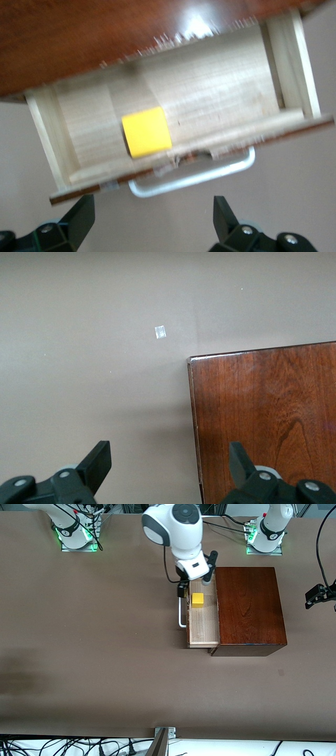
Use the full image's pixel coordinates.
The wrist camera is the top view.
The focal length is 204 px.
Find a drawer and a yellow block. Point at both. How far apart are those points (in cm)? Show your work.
Drawer: at (221, 100), depth: about 28.2 cm
Yellow block: at (146, 132), depth: about 24.9 cm
Offset in the image plane: about 10.9 cm
Depth offset = 28.2 - 24.9 = 3.3 cm
Distance = sqrt(offset in the image plane^2 + depth offset^2) = sqrt(10.9^2 + 3.3^2) = 11.4 cm
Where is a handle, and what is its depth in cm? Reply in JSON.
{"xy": [195, 180], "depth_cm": 27.0}
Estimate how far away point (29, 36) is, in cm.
19.6
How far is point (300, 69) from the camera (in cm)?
24.8
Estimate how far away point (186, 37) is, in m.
0.197
